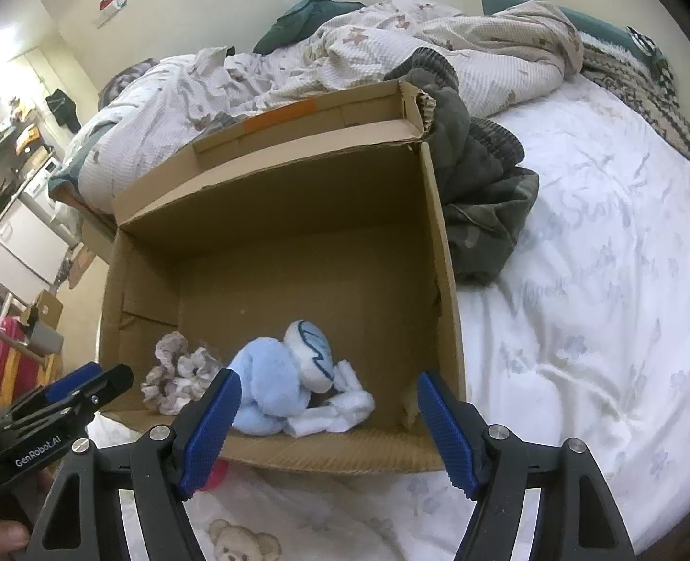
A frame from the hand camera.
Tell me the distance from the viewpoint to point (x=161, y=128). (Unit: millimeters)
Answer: 458 millimeters
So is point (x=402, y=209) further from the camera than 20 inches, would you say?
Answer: no
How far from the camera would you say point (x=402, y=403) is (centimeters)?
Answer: 21.3 centimeters
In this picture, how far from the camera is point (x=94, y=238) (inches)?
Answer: 26.7 inches
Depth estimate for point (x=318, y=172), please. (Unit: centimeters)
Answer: 19.1 centimeters
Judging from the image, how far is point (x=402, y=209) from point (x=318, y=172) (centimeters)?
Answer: 8.2 centimeters
